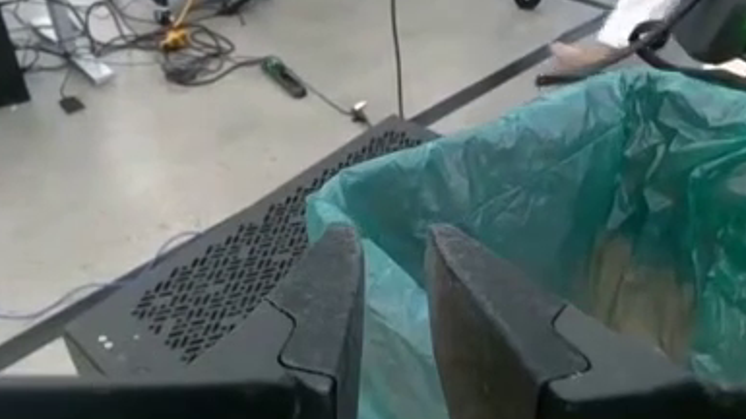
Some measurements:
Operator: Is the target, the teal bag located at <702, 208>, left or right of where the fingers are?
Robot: right
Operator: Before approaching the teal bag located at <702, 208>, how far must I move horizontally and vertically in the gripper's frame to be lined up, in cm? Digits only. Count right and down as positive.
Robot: (14.2, 6.0)
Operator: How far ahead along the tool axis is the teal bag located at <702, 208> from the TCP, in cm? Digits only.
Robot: 14.5
